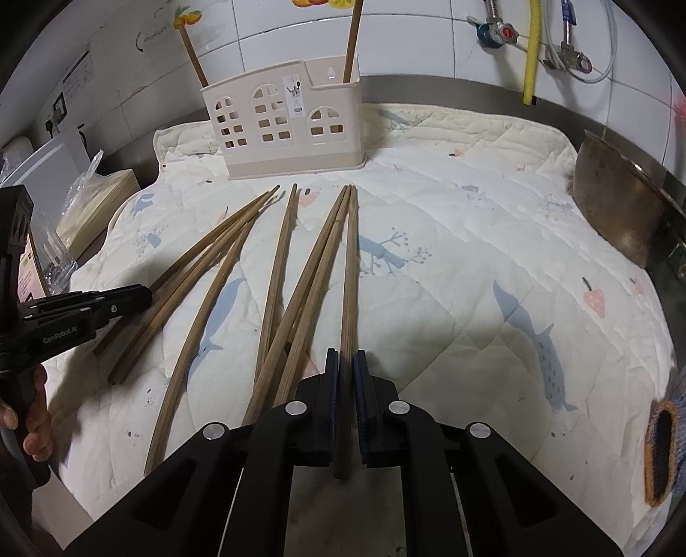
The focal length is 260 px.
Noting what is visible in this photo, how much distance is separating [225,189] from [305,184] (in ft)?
0.375

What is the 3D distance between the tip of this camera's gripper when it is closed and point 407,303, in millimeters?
52

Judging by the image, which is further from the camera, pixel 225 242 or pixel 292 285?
pixel 225 242

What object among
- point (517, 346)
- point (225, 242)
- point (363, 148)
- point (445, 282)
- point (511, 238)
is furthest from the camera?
point (363, 148)

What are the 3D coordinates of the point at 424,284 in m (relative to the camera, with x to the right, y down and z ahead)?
(0.052, -0.004, 0.160)

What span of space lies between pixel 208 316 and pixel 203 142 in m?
0.365

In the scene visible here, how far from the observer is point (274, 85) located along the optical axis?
0.702 feet

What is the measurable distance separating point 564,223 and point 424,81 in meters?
0.268

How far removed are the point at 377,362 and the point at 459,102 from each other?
0.383m

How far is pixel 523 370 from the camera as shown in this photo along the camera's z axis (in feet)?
0.363

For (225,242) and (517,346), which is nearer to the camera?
(517,346)

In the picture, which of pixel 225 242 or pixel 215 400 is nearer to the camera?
pixel 215 400

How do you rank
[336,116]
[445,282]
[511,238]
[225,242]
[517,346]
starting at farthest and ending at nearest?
[336,116], [225,242], [511,238], [445,282], [517,346]

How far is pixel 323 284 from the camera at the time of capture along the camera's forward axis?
6.62 inches

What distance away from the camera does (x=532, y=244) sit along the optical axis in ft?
0.577

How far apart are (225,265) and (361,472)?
17.0cm

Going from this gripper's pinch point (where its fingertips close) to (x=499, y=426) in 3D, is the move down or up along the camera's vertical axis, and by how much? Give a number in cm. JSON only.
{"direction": "down", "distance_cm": 2.7}

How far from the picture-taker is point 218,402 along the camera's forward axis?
120 millimetres

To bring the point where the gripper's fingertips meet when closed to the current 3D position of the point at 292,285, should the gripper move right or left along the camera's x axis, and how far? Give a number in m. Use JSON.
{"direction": "left", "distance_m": 0.034}

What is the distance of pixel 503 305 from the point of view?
5.54 inches

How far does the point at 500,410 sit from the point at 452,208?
0.176 m

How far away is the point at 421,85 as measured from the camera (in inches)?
11.04

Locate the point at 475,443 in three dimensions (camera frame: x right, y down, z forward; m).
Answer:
(0.037, 0.042, 0.058)

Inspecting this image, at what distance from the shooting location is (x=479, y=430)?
6.2 centimetres

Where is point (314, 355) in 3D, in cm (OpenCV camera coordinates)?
(-1.5, 3.4, 13.6)

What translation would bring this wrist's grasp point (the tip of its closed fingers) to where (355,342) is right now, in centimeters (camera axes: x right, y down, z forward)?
(0.6, -0.9, 0.9)

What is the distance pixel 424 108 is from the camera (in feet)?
0.989
